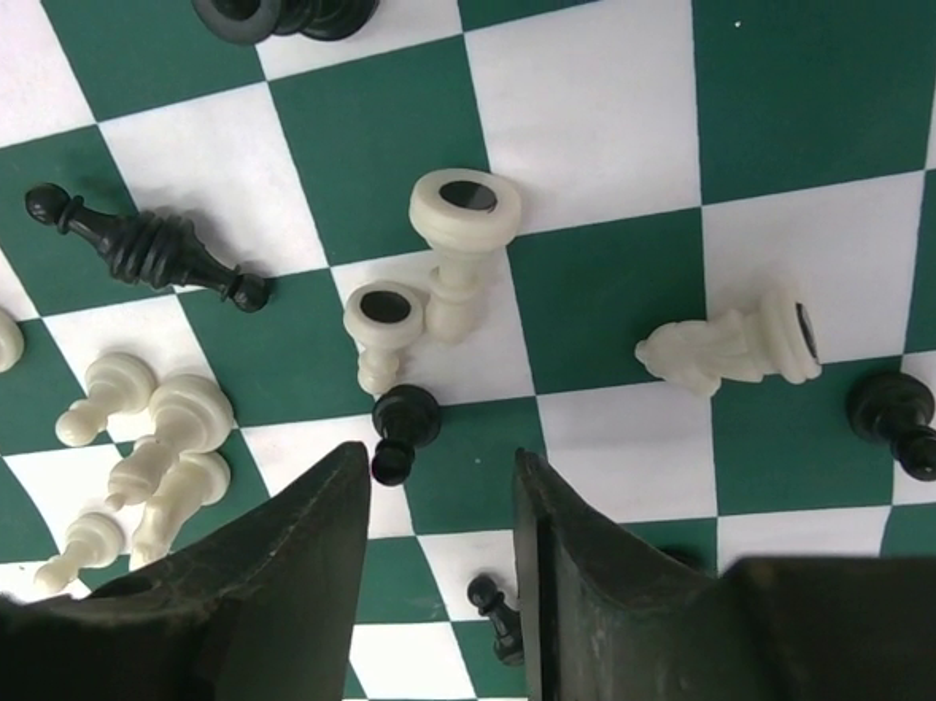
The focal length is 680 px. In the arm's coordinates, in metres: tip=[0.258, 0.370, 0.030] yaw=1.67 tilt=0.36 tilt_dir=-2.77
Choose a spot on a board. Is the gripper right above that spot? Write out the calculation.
Board: at (876, 151)
Spot straight below the gripper: (445, 429)
Error right in the picture ≈ 0.076 m
Error up in the picture ≈ 0.065 m
Picture right, in the arm's axes = (cos(yaw), sin(yaw)) = (cos(1.67), sin(1.67)) = (-0.099, 0.995)
Picture up, in the arm's axes = (-sin(yaw), cos(yaw)) = (-0.995, -0.099)
Move = error right × picture right + error up × picture up = 0.076 × (-0.099, 0.995) + 0.065 × (-0.995, -0.099) = (-0.072, 0.069) m
New position = tip + move = (0.258, 0.370) + (-0.072, 0.069) = (0.186, 0.439) m
Length of the move = √((-0.072)² + 0.069²) = 0.100 m
Lined up (within 0.02 m)? 0.100 ≥ 0.02, so no
